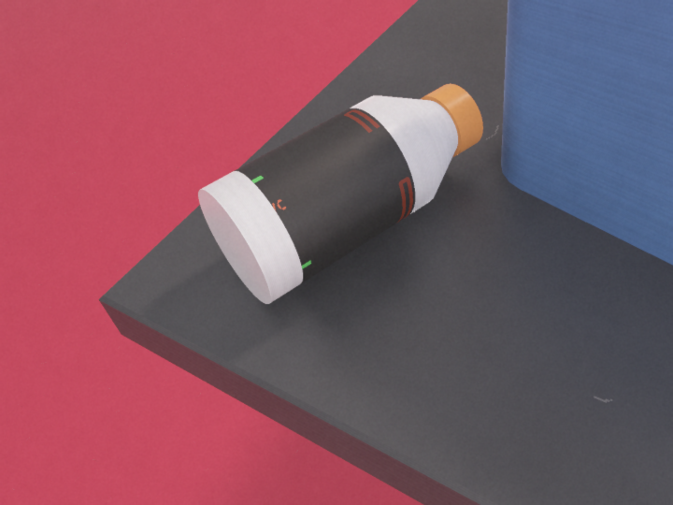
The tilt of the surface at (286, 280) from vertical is 10 deg.
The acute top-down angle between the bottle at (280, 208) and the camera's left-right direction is 36 deg.
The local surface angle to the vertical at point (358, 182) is 37 deg.
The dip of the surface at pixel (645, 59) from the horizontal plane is 90 deg.
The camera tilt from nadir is 45 deg.
